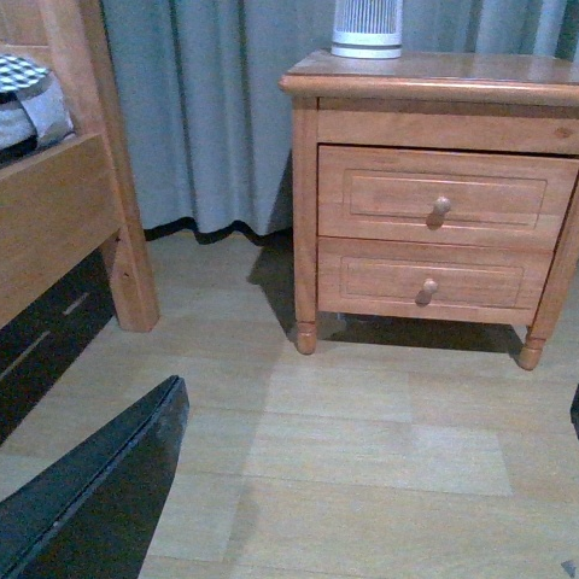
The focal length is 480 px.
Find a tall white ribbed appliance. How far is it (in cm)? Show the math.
Location: (368, 24)
Endpoints: (334, 27), (401, 29)
Apparent size = √((401 − 334)² + (29 − 27)²) = 67 px
Actual size ≈ 11.1 cm
Depth = focal length × actual size / apparent size = 480 × 11.1 / 67 = 79.5 cm
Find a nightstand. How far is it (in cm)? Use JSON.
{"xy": [449, 171], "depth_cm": 67.8}
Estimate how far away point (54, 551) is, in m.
0.061
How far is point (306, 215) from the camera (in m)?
0.717
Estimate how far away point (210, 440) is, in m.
0.717
